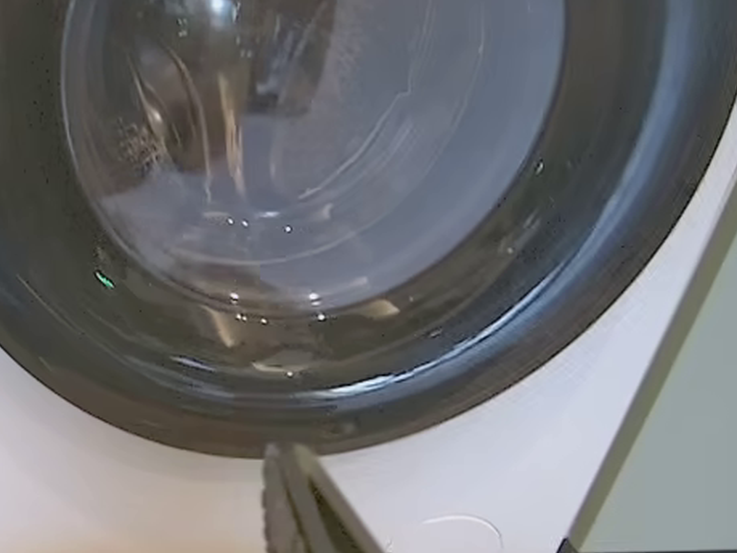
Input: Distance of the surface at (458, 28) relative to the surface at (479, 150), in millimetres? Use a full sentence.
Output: Between the surface at (479, 150) and the surface at (458, 28), the distance is 76 mm.
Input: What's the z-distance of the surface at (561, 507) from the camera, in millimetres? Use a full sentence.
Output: By my estimate, the surface at (561, 507) is 727 mm from the camera.
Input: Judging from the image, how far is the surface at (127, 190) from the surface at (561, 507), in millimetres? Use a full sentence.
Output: The real-world distance between the surface at (127, 190) and the surface at (561, 507) is approximately 466 mm.
